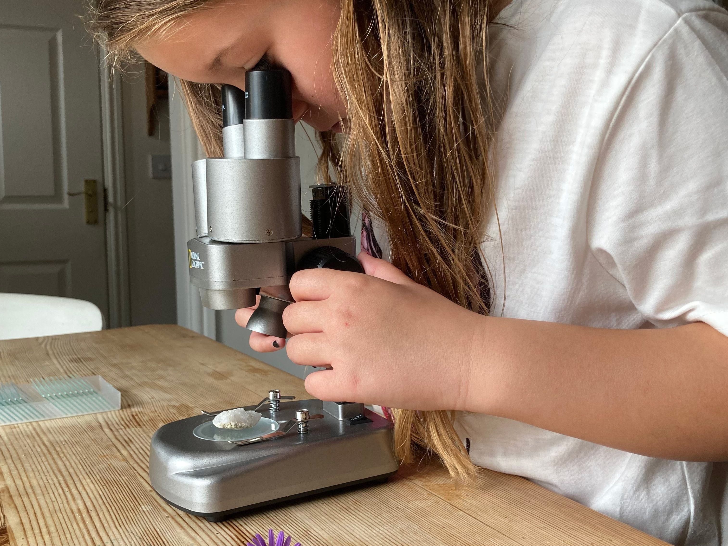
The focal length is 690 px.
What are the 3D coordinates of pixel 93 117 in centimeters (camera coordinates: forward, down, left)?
(330, -76, 131)

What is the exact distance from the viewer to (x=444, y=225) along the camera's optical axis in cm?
58

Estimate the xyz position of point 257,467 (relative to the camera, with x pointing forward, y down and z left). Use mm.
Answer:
(505, 142, 78)

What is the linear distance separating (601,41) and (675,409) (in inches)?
10.6

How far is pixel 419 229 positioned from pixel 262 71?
175 mm

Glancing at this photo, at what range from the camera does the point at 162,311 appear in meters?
3.65

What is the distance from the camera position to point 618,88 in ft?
1.67

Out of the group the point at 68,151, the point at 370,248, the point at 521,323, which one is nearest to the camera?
the point at 521,323

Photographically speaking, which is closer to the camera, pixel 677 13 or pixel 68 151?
pixel 677 13

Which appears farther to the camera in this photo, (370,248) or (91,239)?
(91,239)

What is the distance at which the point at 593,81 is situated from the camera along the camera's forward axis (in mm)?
527

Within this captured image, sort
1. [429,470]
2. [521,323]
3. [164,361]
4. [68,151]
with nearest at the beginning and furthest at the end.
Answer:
[521,323]
[429,470]
[164,361]
[68,151]

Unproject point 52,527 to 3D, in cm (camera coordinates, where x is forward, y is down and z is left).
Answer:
(48, 18, 22)

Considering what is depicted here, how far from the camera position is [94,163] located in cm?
332

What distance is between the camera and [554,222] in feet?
1.87

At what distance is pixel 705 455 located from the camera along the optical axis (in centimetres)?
51

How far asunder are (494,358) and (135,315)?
3.35 metres

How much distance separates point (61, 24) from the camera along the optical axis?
10.4 ft

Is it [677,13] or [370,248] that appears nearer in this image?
[677,13]

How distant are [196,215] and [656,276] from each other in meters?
0.37

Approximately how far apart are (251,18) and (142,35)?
10 centimetres

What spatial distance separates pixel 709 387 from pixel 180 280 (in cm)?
266

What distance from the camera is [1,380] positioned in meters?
0.91
